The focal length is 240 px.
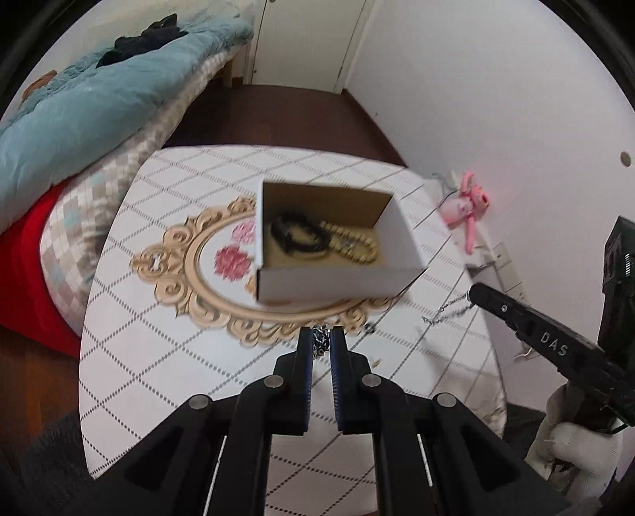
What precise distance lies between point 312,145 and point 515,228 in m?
1.088

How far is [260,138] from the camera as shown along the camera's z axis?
1170 millimetres

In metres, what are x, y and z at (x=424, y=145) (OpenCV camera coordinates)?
(0.534, -0.630, 1.040)

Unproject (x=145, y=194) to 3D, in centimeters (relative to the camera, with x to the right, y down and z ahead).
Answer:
(-26.5, -11.4, 28.7)

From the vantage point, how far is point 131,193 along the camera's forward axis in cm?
28.0

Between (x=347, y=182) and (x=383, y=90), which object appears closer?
(x=347, y=182)

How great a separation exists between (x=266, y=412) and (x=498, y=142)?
101.5cm

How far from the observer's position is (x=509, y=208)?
2.114ft

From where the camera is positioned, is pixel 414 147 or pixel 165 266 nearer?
pixel 165 266

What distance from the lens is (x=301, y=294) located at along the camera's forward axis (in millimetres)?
250

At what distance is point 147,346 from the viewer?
195mm

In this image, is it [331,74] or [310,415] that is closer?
[310,415]

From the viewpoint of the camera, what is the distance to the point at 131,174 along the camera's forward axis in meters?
0.321

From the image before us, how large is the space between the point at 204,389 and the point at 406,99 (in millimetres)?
1539

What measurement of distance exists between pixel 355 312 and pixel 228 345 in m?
0.145

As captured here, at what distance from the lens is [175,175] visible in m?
0.320

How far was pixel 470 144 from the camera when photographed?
2.496 ft
